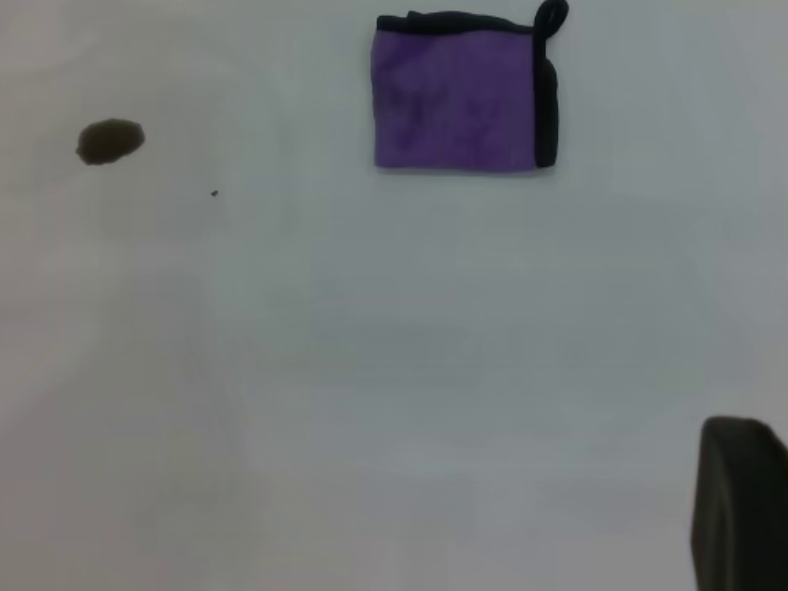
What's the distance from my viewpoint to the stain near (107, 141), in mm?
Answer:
605 millimetres
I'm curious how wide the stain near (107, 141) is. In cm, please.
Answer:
4.2 centimetres
